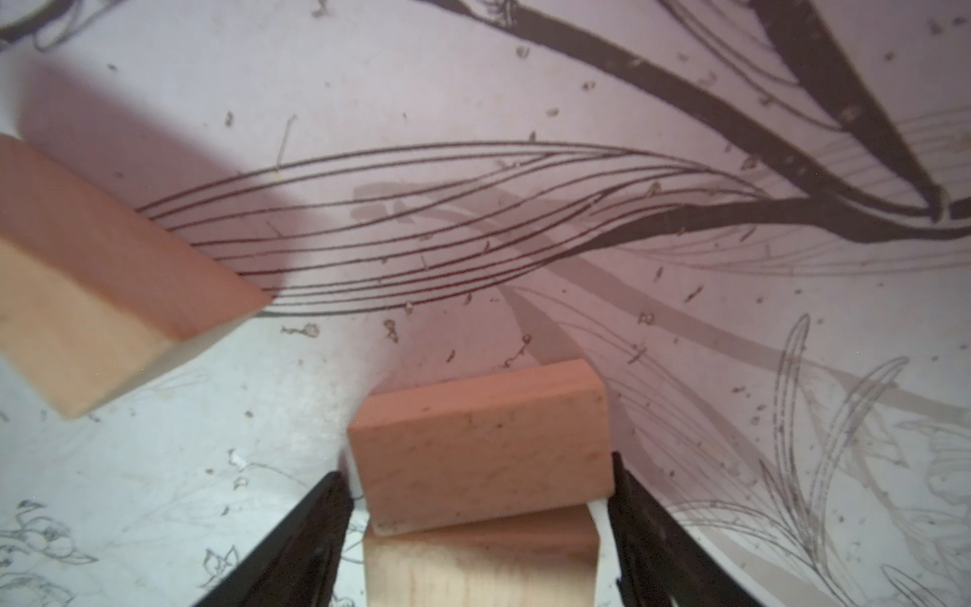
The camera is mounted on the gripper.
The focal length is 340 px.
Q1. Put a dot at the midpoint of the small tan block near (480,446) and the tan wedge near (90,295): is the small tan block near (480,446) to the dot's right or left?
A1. right

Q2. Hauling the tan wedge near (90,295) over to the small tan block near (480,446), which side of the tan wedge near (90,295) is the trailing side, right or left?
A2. left

